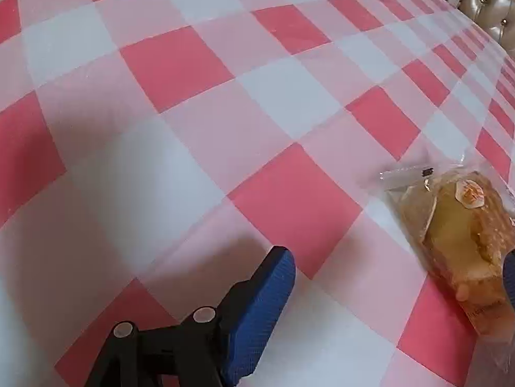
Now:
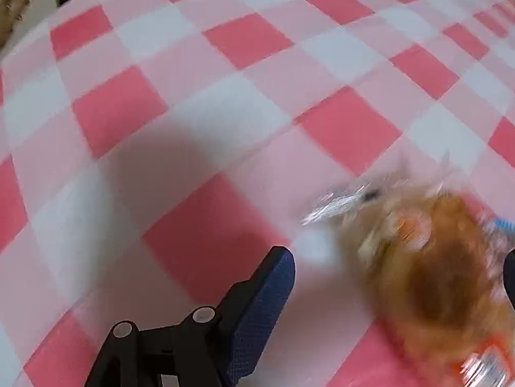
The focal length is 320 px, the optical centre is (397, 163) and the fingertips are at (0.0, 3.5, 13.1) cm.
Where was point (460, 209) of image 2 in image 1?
[489, 186]
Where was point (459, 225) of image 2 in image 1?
[492, 197]
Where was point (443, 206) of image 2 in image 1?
[480, 184]
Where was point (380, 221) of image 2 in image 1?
[438, 191]
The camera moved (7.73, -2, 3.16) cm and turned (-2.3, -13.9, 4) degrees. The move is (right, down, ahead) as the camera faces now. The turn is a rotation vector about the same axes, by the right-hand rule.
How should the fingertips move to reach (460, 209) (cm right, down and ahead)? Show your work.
In image 1: (489, 186)
Lens distortion: small
Corrected for the turn = (489, 186) rotated by (2.3, 13.9, -4) degrees = (582, 165)
Parallax in x = 582 - 460 = 122 px
Pixels from centre = 582 - 397 = 185 px
Depth = (focal length * move right - pixels from centre * move ahead) / parallax = (320 * 7.73 - 185 * 3.16) / 122 = (2473.6 - 584.6) / 122 = 1889 / 122 = 15.5 cm
Right of the camera = (x - centre x) * depth / focal length = (460 - 397) * 15.5 / 320 = 3.1 cm
Down from the camera = (y - centre y) * depth / focal length = (209 - 163) * 15.5 / 320 = 2.2 cm
From the fingertips = (right, down, depth) - fingertips = (3.1, 2.2, 15.5) - (0.0, 3.5, 13.1) = (3.1, -1.3, 2.4) cm
Between the fingers? no
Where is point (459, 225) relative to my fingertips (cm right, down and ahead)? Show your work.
In image 1: (492, 197)
Lens distortion: small
Corrected for the turn = (492, 197) rotated by (2.3, 13.9, -4) degrees = (586, 177)
Parallax in x = 586 - 459 = 127 px
Pixels from centre = 586 - 397 = 189 px
Depth = (focal length * move right - pixels from centre * move ahead) / parallax = (320 * 7.73 - 189 * 3.16) / 127 = (2473.6 - 597.24) / 127 = 1876.36 / 127 = 14.8 cm
Right of the camera = (x - centre x) * depth / focal length = (459 - 397) * 14.8 / 320 = 2.9 cm
Down from the camera = (y - centre y) * depth / focal length = (225 - 163) * 14.8 / 320 = 2.9 cm
From the fingertips = (right, down, depth) - fingertips = (2.9, 2.9, 14.8) - (0.0, 3.5, 13.1) = (2.9, -0.6, 1.7) cm
Between the fingers? no
